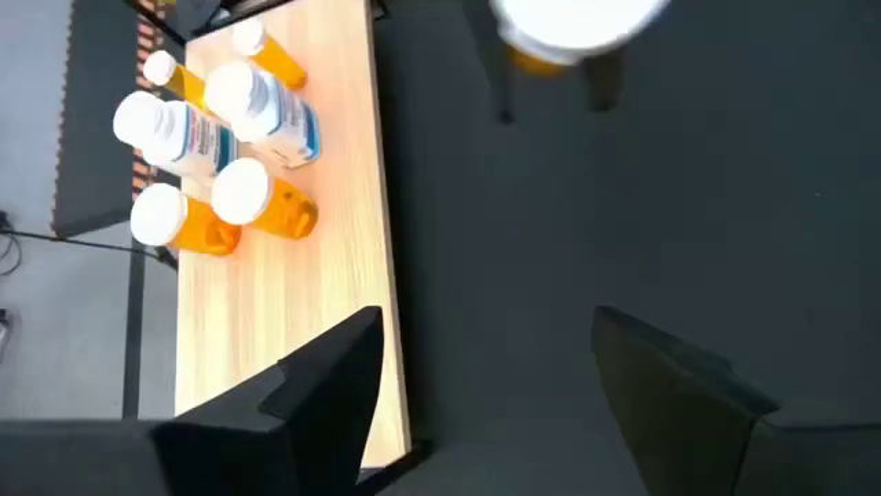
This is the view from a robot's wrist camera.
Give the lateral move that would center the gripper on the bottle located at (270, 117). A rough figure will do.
Left 131 mm
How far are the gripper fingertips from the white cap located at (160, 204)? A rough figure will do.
Approx. 300 mm
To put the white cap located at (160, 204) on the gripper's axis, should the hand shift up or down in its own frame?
Down
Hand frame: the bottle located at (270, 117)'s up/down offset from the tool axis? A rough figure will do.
Up 38 mm
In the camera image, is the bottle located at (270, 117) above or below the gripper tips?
Above
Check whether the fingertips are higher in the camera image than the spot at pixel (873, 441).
Yes
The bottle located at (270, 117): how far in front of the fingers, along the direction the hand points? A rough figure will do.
Approx. 224 mm
